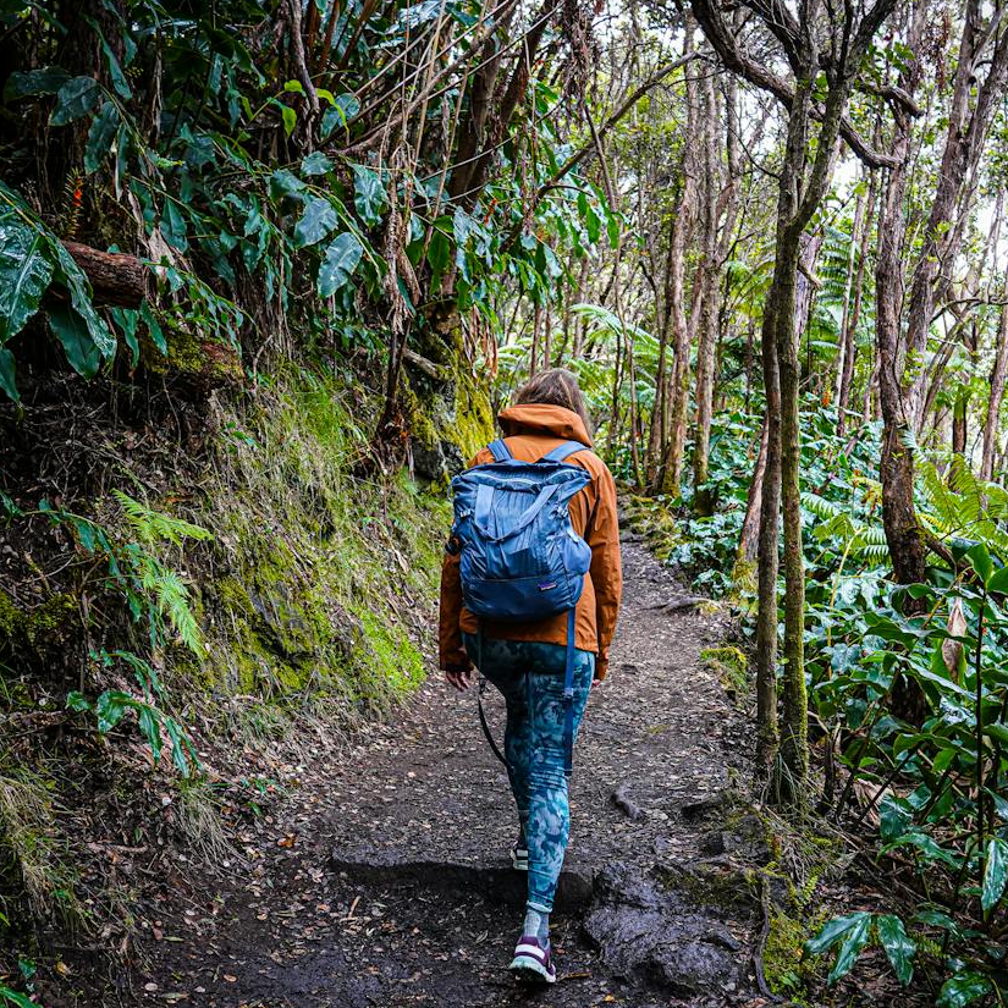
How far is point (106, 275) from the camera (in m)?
3.062
